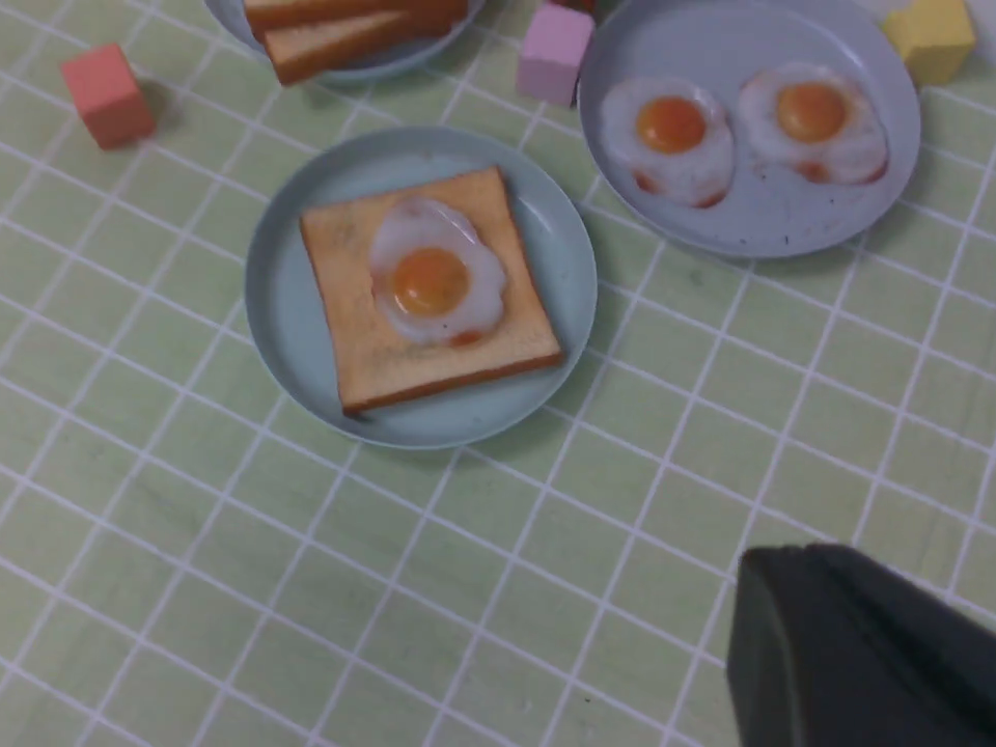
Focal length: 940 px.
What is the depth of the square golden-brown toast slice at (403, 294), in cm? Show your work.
True size ≈ 10.8 cm
Edges: (326, 313), (527, 264)
Apparent size = √((527 − 326)² + (313 − 264)²) = 207 px
Distance from the camera = focal length × true size ÷ apparent size = 940 × 10.8 ÷ 207 = 49.0 cm
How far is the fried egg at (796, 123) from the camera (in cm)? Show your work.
True size ≈ 7.7 cm
Edges: (741, 123), (879, 123)
Apparent size = 879 − 741 = 138 px
Distance from the camera = focal length × true size ÷ apparent size = 940 × 7.7 ÷ 138 = 52.4 cm
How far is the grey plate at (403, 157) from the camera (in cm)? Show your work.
True size ≈ 18.7 cm
Edges: (245, 287), (597, 287)
Apparent size = 597 − 245 = 352 px
Distance from the camera = focal length × true size ÷ apparent size = 940 × 18.7 ÷ 352 = 49.9 cm
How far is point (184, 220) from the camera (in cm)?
53.6
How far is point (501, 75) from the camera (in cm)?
56.3
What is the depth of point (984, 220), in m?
0.524
